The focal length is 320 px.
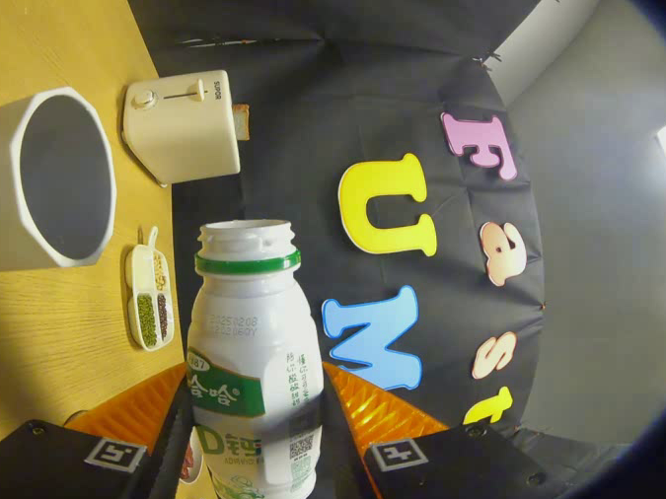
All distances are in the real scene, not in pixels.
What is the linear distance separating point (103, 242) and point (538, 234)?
3.956ft

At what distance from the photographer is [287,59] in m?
0.79

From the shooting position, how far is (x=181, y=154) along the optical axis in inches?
15.56

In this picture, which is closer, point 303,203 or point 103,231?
point 103,231

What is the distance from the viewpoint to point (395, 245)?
81.8 cm

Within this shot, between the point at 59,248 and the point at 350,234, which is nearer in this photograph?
the point at 59,248

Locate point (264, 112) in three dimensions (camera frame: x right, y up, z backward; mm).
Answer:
(-162, 410, -761)

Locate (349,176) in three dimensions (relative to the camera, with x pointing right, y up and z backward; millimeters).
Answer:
(47, 212, -805)

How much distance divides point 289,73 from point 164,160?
595 mm

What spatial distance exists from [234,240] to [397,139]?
857 mm

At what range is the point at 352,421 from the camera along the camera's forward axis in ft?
0.31

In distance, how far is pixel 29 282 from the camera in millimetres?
158

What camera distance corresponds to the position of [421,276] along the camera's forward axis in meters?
0.83

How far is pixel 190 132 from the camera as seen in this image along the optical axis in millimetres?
359

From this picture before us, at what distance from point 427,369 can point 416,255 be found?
0.36 m

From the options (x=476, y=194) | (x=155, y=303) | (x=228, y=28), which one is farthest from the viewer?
(x=476, y=194)

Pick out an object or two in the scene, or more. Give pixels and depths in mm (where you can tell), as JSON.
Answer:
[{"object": "white faceted cup", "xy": [17, 183]}, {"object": "small white plastic juice bottle", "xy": [254, 356], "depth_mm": 98}, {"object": "cream toaster", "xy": [183, 125], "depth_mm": 351}]

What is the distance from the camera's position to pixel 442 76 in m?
0.92
